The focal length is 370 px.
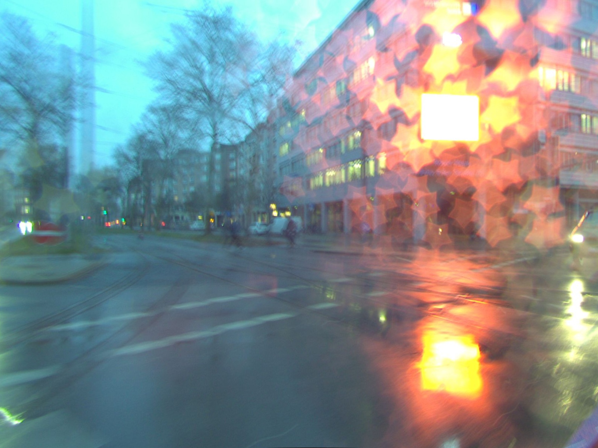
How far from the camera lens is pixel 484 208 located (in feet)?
97.0

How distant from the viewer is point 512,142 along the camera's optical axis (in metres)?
30.9

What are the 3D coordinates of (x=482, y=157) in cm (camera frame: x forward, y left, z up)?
(2951, -1491, 519)

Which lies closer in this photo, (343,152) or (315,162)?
(343,152)

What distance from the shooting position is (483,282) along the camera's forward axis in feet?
29.0

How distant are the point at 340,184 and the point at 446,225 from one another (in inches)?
488

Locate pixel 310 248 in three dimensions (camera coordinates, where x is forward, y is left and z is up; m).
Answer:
(19.84, -0.64, -1.27)

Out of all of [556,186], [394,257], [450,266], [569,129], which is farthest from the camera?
[569,129]

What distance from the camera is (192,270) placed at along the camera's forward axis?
1172 centimetres

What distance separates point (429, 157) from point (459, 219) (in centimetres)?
1041

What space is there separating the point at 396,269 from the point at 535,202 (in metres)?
27.6

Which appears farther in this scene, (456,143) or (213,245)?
(456,143)

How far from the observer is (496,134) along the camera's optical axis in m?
28.8

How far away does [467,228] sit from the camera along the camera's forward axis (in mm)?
35492

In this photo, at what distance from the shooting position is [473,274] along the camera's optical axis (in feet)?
33.4

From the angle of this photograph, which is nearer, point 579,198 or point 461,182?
point 461,182

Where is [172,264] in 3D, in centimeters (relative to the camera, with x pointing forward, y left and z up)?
(1340, 449, -138)

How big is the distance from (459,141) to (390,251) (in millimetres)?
16376

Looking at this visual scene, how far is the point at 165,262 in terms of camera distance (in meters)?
13.9

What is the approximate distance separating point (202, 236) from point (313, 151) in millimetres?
22492

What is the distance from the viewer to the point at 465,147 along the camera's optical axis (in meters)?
28.9

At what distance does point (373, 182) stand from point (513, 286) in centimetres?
2761

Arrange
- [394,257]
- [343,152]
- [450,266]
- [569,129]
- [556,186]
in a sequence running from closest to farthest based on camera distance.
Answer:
1. [450,266]
2. [394,257]
3. [556,186]
4. [569,129]
5. [343,152]
